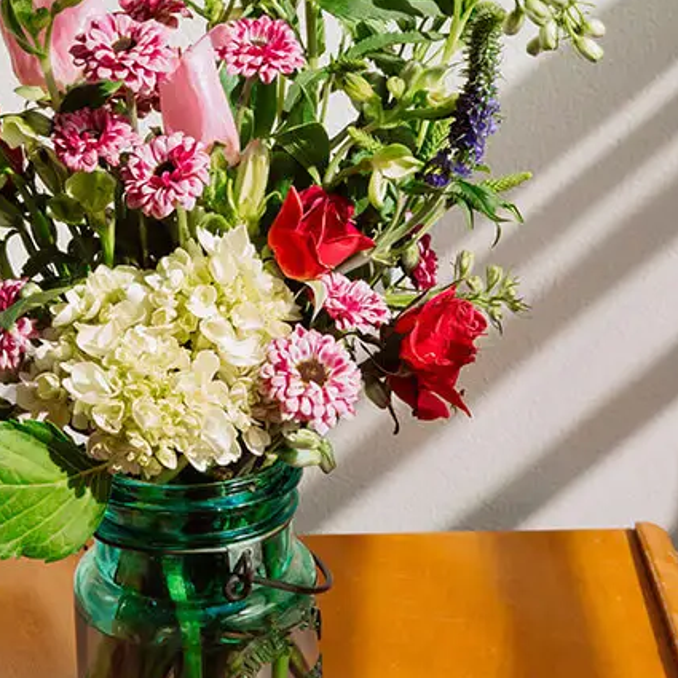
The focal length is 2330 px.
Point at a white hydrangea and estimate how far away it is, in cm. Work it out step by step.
Position in the image: (163, 358)
Edges: (58, 423), (281, 283)
Span in the image = √((281 - 58)² + (423 - 283)²) = 263 px
Real span ≈ 9.8 cm
Distance = focal length × real span / span in the image = 2330 × 9.8 / 263 = 86.8 cm
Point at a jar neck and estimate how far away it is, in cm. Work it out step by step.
Position in the image: (200, 511)
Edges: (99, 525), (299, 500)
Span in the image = √((299 - 99)² + (525 - 500)²) = 202 px
Real span ≈ 7.9 cm
Distance = focal length × real span / span in the image = 2330 × 7.9 / 202 = 91.1 cm
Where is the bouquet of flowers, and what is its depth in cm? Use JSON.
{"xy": [182, 203], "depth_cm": 86.9}
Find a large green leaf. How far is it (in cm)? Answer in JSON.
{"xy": [16, 492], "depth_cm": 87.7}
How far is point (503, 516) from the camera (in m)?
1.24
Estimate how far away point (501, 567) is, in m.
1.15
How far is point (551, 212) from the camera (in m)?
1.18
